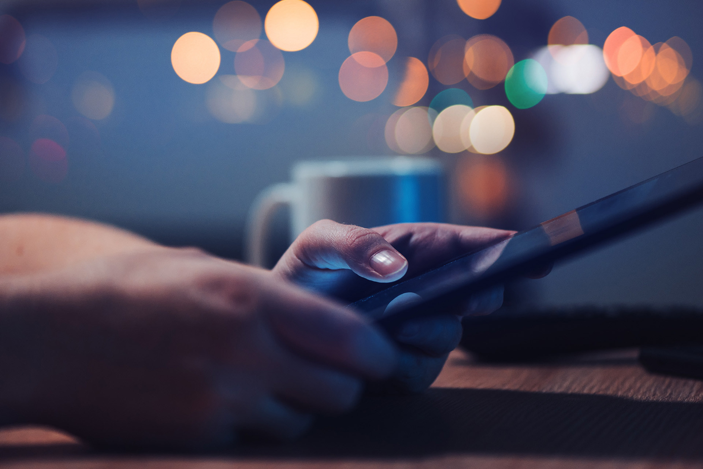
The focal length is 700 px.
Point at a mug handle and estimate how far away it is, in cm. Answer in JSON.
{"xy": [264, 219], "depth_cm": 45.1}
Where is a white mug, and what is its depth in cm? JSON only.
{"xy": [350, 195], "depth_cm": 38.4}
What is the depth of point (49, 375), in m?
0.199
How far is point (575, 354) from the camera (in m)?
0.324
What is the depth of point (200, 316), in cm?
19.6
